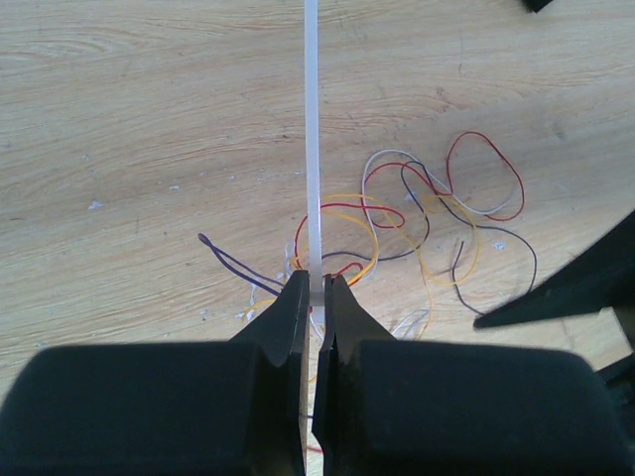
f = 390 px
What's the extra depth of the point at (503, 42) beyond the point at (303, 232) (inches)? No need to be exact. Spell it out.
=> four inches
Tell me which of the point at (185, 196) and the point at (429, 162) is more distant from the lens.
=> the point at (429, 162)
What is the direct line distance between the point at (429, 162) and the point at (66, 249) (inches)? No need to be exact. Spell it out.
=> fourteen inches
